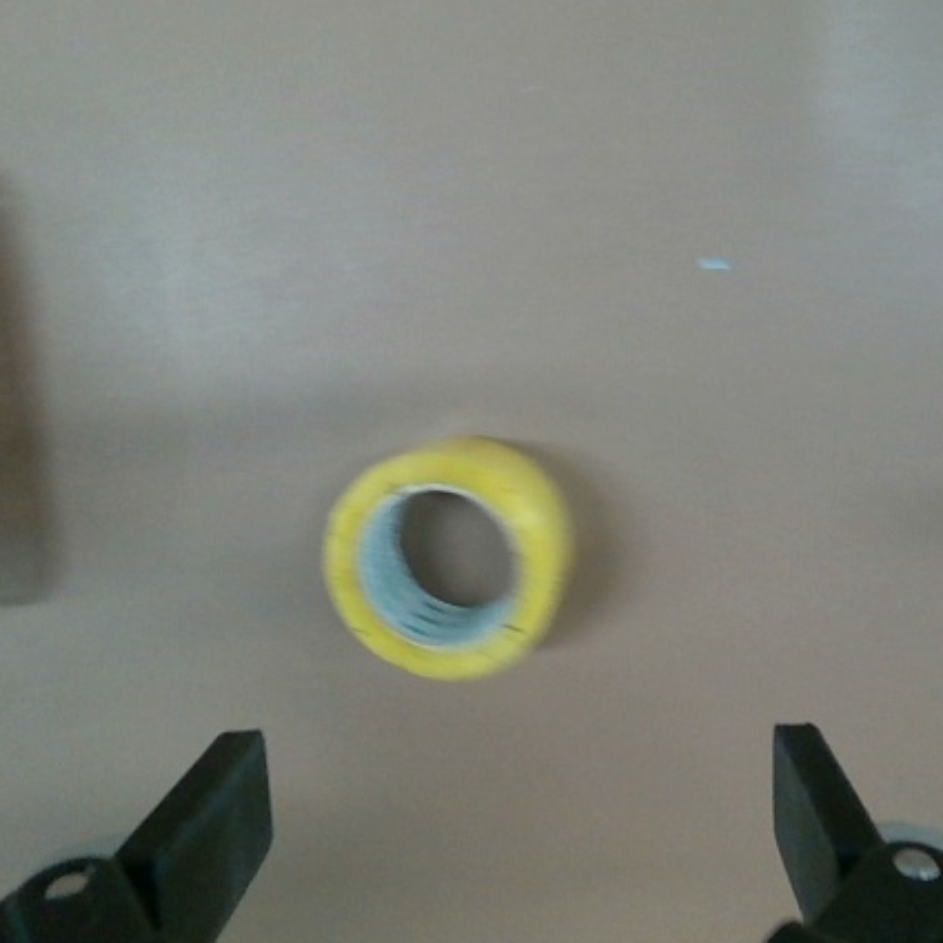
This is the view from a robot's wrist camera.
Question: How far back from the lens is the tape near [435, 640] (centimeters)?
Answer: 39.9 centimeters

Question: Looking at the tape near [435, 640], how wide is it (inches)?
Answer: 4.5 inches

